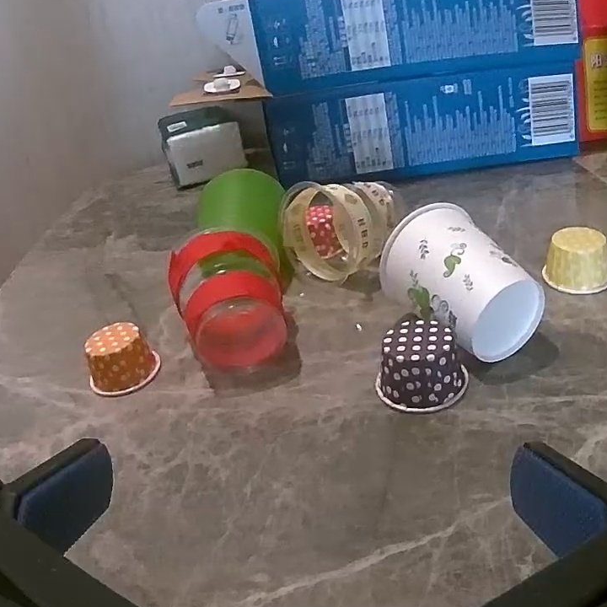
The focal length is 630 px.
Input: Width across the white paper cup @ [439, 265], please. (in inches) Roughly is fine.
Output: I'd say 2 inches.
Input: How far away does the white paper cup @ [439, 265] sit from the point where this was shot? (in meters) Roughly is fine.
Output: It's 0.33 meters away.
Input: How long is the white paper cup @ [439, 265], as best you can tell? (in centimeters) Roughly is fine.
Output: close to 10 centimeters
